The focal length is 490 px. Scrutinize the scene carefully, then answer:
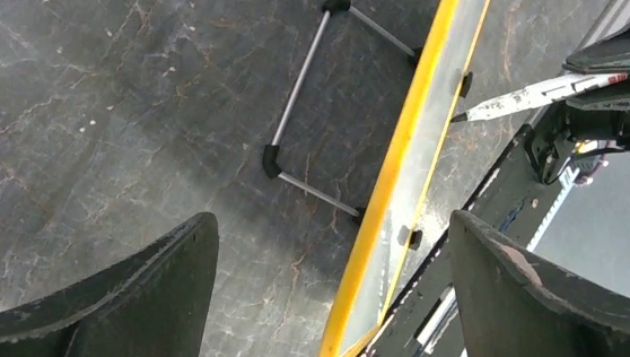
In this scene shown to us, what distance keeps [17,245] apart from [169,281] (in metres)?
0.227

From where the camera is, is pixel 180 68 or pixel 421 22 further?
pixel 421 22

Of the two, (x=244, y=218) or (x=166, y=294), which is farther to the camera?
(x=244, y=218)

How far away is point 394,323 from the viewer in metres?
0.464

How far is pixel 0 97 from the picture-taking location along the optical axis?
274 millimetres

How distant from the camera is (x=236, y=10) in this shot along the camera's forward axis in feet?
1.138

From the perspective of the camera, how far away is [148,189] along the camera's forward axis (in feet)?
1.063

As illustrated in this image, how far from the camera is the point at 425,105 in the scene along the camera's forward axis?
18.1cm

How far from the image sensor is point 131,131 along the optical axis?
31.5cm

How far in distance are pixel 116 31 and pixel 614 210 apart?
0.713 m

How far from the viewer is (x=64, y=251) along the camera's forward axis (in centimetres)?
30.0

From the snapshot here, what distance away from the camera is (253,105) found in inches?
14.24

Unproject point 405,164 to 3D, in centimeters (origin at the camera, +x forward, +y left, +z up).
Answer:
(17.9, -3.4, 0.5)

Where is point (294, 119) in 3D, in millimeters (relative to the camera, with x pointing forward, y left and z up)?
(382, 16, 47)

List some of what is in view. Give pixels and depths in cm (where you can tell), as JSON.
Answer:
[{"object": "whiteboard", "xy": [417, 147]}, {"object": "marker", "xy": [528, 95], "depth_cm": 20.2}, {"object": "wire stand", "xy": [271, 160]}]

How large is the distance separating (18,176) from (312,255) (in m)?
0.215

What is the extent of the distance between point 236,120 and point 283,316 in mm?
160

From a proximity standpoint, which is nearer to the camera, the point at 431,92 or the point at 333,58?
the point at 431,92
